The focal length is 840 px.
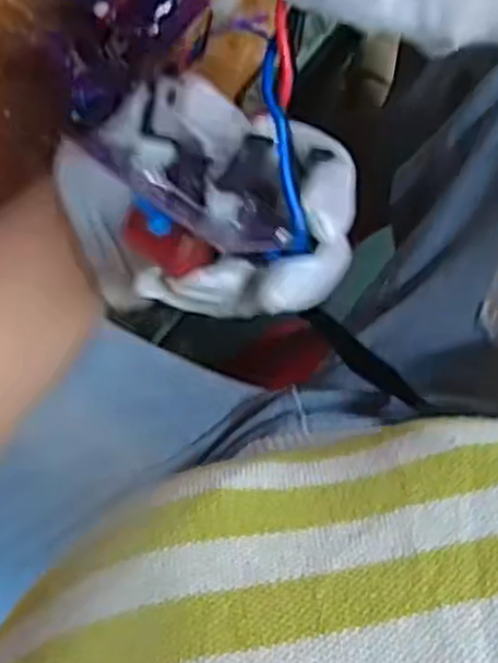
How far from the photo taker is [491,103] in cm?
48.0

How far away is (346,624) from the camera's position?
0.216 meters

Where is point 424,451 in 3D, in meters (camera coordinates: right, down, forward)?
(0.057, 0.039, 0.266)

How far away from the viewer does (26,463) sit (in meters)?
0.445

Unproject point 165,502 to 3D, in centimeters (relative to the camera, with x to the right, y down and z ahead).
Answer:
(-2.5, 5.3, 26.2)

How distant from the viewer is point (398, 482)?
0.257 meters

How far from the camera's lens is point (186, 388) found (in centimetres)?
50.9

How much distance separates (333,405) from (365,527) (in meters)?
0.250

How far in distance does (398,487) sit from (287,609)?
55 millimetres

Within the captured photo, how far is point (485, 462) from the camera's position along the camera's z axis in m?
0.255

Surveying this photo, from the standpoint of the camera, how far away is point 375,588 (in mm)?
224

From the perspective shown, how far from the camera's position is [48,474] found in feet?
1.467

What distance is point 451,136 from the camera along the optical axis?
50.2 cm

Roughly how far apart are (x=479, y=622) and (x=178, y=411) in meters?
0.295

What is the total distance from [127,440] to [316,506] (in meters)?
0.225

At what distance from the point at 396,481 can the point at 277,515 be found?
0.039 m

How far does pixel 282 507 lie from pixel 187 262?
92 millimetres

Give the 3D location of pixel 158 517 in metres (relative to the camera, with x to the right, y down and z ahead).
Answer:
(-0.027, 0.057, 0.258)
